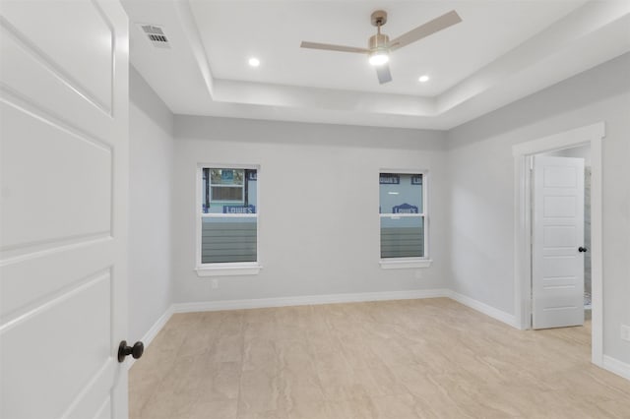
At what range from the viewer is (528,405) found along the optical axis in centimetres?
213

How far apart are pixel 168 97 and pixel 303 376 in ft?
10.9

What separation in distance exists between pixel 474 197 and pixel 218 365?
385cm

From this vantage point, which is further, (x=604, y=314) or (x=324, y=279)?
(x=324, y=279)

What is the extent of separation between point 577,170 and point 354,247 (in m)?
2.96

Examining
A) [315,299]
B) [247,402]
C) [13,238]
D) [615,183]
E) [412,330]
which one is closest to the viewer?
[13,238]

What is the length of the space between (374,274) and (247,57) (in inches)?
135

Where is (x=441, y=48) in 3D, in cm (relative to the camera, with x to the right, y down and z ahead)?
(125, -159, 296)

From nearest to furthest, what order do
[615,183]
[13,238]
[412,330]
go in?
[13,238] < [615,183] < [412,330]

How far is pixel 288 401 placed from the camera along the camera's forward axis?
2.17m

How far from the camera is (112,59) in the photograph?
99 cm

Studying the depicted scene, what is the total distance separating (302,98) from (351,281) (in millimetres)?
2714

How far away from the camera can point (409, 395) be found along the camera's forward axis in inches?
88.4

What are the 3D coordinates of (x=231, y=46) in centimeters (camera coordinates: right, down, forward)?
(-81, -159, 292)

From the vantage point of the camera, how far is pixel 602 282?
2.66m

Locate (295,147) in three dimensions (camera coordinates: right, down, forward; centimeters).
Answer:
(-28, -92, 441)

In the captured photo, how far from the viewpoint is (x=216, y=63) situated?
3242 millimetres

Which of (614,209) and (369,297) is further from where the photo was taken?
(369,297)

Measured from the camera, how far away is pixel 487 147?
159 inches

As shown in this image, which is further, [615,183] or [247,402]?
[615,183]

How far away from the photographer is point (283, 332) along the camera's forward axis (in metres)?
3.39

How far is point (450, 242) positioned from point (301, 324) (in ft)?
8.99

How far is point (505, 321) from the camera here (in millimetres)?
3709
